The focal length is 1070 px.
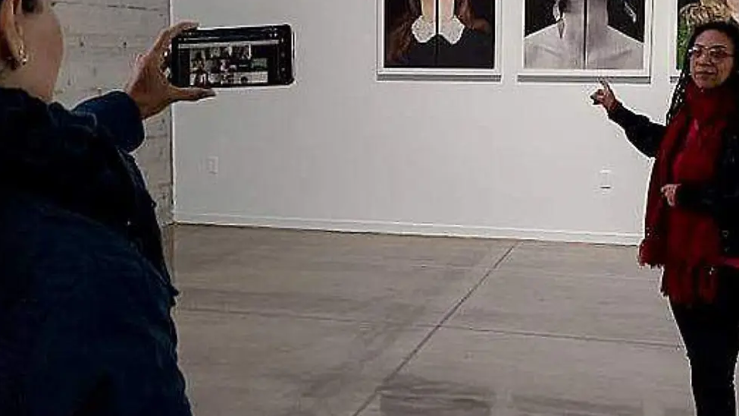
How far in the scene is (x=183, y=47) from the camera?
2.01m

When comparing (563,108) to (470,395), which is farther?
(563,108)

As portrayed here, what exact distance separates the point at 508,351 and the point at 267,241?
3.46 meters

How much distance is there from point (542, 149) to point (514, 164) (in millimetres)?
252

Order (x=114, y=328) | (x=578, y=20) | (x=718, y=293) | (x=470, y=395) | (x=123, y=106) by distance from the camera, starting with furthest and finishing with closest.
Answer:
(x=578, y=20)
(x=470, y=395)
(x=718, y=293)
(x=123, y=106)
(x=114, y=328)

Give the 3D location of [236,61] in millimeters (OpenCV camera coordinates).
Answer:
(-272, -297, 2152)

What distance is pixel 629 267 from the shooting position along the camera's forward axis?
745 centimetres

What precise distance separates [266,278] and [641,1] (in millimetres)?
3490

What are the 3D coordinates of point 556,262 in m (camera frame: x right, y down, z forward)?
(1.33, 0.38, 7.64)

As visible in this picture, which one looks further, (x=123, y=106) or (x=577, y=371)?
(x=577, y=371)

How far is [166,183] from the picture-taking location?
359 inches

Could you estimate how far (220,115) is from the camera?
9.14 meters

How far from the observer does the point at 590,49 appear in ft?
26.6

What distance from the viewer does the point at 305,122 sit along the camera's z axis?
890cm

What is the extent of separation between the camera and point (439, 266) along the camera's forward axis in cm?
748

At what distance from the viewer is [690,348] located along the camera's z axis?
3.35m

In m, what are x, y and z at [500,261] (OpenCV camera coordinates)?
(0.94, 0.38, 7.67)

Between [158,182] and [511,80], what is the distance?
3074 millimetres

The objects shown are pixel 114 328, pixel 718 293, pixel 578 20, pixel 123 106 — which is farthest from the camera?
pixel 578 20

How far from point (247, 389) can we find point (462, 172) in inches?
163

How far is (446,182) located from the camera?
862 centimetres

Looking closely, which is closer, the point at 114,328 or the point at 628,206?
the point at 114,328

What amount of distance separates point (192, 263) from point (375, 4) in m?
2.60
